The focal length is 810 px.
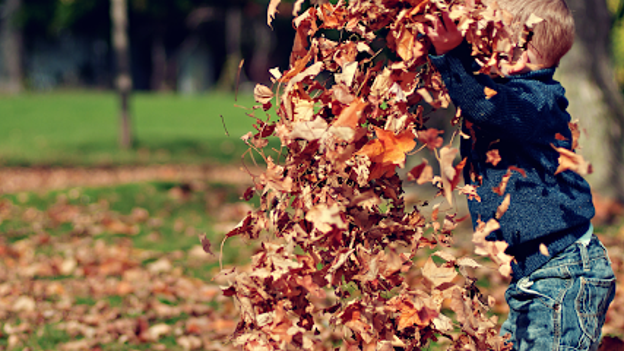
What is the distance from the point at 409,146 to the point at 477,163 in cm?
34

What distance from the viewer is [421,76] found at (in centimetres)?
235

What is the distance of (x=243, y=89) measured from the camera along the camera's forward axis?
34797mm

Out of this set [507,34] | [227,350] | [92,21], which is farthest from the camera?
[92,21]

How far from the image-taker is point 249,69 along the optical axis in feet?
127

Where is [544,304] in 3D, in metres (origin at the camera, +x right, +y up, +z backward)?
(0.69, -0.39, -2.40)

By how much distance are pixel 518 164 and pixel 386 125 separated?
1.47 ft

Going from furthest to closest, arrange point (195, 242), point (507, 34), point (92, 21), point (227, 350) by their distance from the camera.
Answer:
1. point (92, 21)
2. point (195, 242)
3. point (227, 350)
4. point (507, 34)

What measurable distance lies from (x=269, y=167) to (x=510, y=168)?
0.70 metres

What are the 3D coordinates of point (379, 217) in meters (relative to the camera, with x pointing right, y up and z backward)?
(0.20, -0.12, -2.36)

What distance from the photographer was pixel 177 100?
86.9ft

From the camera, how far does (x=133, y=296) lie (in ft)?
16.9

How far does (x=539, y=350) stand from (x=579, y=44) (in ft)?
17.2

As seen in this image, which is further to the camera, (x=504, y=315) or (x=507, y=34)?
(x=504, y=315)

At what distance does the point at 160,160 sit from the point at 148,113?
29.2 ft

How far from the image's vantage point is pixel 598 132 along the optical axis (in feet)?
23.3

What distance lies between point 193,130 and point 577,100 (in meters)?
11.6

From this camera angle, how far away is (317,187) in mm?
2294

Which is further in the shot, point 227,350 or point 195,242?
point 195,242

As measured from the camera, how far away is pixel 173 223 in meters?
7.21

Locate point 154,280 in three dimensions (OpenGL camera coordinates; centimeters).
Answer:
(-107, -71, -553)

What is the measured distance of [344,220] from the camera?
221cm

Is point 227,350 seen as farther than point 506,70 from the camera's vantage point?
Yes
